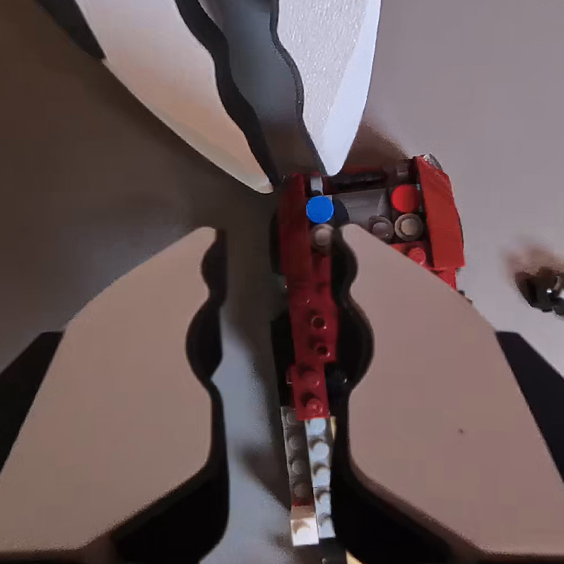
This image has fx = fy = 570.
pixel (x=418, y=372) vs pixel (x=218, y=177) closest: pixel (x=418, y=372)
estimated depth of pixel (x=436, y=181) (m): 0.156
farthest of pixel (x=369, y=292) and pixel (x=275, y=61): pixel (x=275, y=61)
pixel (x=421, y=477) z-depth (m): 0.071
